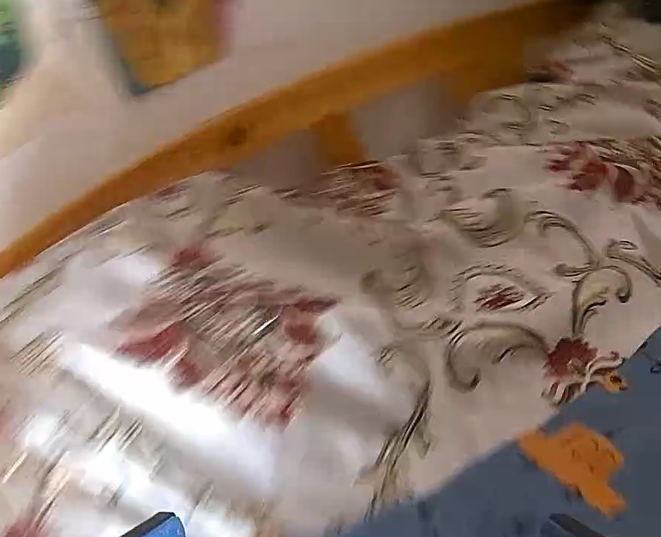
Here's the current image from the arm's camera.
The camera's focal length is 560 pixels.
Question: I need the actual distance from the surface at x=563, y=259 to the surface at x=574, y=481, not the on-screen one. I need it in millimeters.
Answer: 191 millimeters

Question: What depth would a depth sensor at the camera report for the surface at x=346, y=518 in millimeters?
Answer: 307 millimeters

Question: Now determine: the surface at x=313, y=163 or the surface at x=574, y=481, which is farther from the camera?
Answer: the surface at x=313, y=163

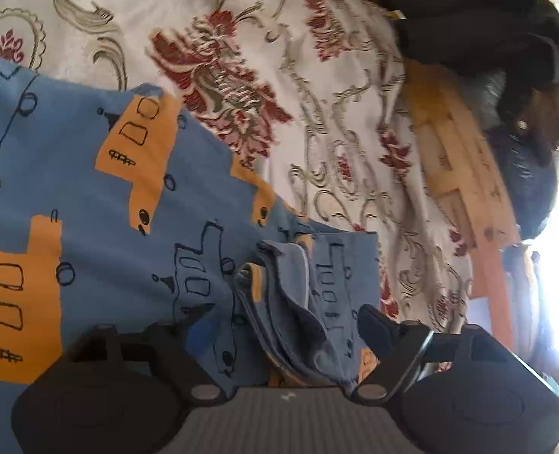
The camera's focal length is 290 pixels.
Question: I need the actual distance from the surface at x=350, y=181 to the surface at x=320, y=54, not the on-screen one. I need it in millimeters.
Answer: 207 millimeters

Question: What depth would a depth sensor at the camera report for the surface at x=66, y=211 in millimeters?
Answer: 99 millimeters

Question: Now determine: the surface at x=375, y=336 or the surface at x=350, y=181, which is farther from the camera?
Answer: the surface at x=350, y=181

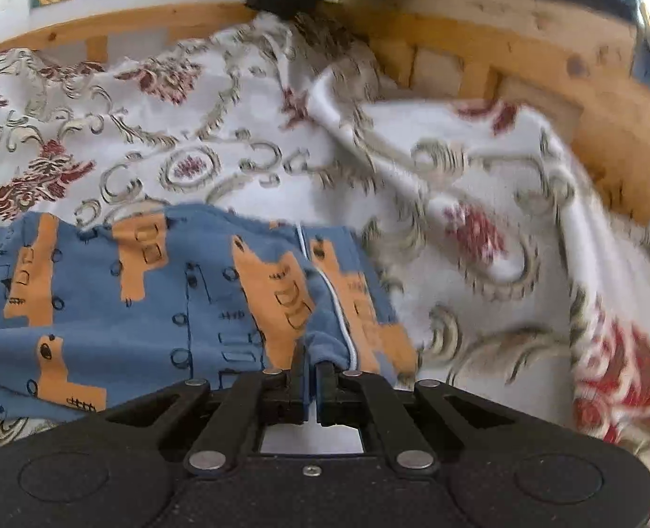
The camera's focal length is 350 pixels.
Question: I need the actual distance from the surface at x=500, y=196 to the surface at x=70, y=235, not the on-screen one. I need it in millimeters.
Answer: 292 millimeters

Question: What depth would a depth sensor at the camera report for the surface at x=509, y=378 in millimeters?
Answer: 155 millimeters

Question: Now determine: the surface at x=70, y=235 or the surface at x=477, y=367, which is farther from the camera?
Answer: the surface at x=70, y=235

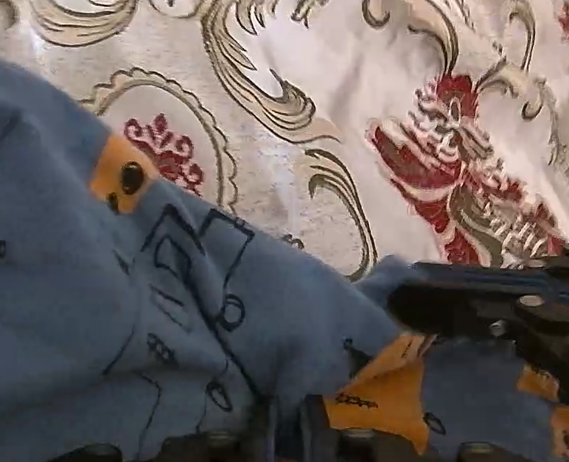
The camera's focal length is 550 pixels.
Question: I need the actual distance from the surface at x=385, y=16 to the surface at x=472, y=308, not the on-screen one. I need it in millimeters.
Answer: 207 millimeters

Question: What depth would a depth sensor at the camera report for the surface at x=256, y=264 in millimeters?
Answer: 151 millimeters

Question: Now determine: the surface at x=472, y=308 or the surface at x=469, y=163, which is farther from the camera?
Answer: the surface at x=469, y=163

